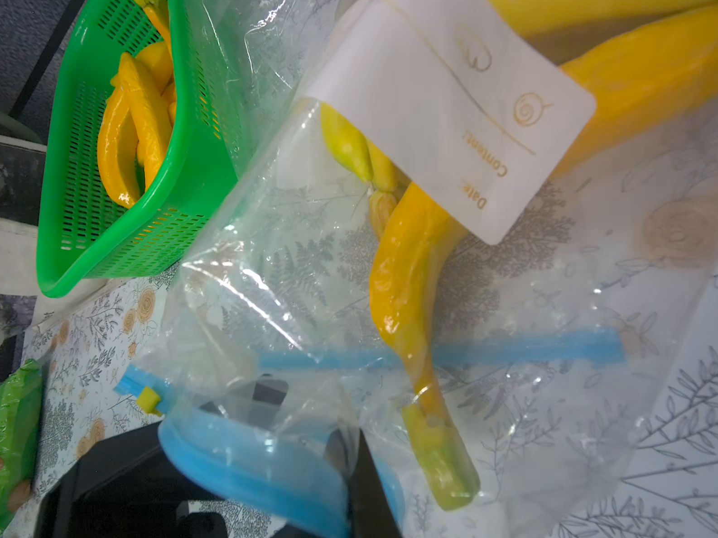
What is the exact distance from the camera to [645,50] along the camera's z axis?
11.3cm

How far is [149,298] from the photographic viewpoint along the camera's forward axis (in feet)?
1.188

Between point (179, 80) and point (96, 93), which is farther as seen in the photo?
point (96, 93)

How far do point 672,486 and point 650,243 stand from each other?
3.79 inches

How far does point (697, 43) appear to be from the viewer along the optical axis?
0.369 ft

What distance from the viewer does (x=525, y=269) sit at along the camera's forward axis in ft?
0.562

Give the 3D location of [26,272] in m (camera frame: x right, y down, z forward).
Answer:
(-0.397, 0.003, 0.338)

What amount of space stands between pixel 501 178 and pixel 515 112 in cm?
1.9

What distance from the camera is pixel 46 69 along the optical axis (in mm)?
450

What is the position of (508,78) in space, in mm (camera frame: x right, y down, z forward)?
(45, -54, 96)

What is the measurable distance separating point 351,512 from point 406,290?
8.2 cm

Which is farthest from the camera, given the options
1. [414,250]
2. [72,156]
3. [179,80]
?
[72,156]

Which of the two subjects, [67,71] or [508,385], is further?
[67,71]

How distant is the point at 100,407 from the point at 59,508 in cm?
37.8

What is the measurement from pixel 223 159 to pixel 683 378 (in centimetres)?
30.3

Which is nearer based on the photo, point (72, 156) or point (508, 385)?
point (508, 385)

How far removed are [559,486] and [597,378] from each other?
5.1 cm

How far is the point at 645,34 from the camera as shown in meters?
0.114

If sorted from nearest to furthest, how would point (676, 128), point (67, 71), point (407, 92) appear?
point (407, 92) < point (676, 128) < point (67, 71)

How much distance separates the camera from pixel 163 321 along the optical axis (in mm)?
304

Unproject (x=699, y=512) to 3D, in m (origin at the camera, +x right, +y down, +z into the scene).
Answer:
(0.134, 0.090, 0.127)

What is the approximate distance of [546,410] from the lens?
0.511 ft

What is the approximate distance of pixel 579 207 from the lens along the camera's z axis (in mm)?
165
